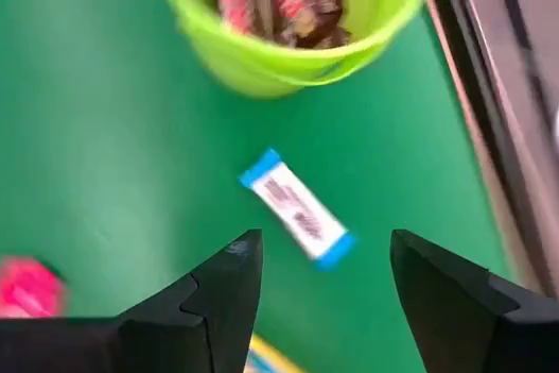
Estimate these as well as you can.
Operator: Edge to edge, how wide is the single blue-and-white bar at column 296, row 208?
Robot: About 3 cm.
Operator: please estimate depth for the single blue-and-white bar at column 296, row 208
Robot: About 25 cm.
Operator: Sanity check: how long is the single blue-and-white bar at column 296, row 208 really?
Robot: About 10 cm.
